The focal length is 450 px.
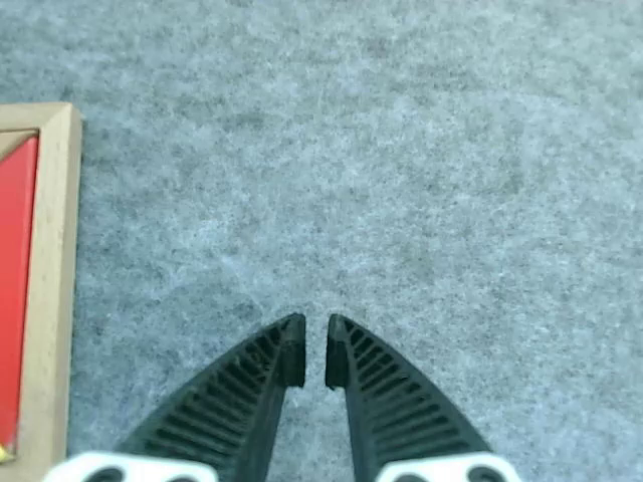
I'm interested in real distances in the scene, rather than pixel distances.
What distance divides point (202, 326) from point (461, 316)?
84 millimetres

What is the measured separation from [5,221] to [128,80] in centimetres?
6.3

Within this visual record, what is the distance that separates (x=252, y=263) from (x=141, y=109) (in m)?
0.07

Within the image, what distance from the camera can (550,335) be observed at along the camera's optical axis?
0.491 ft

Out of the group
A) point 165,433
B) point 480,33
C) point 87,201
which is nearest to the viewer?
point 165,433

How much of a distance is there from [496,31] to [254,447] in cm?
17.4

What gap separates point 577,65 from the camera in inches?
7.01

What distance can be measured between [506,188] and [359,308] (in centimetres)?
6.9

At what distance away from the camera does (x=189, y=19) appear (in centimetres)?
17.3

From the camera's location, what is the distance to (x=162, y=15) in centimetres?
17.2

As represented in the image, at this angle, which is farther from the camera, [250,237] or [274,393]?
[250,237]

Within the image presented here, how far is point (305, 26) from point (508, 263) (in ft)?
0.38

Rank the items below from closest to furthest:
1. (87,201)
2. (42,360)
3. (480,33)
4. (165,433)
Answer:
(165,433)
(42,360)
(87,201)
(480,33)

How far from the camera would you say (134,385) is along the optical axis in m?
0.14

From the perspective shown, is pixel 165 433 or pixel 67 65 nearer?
pixel 165 433

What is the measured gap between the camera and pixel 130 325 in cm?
14.2

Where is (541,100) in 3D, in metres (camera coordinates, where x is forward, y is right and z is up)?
(0.173, 0.079, 0.053)

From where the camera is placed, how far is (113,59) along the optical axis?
0.17 m

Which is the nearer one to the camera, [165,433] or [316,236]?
[165,433]

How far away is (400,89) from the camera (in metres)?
0.17

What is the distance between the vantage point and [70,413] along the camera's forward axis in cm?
13.4

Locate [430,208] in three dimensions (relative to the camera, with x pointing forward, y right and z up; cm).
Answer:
(15.8, 3.4, 1.2)

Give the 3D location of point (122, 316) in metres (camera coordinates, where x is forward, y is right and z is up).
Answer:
(0.142, -0.066, -0.024)
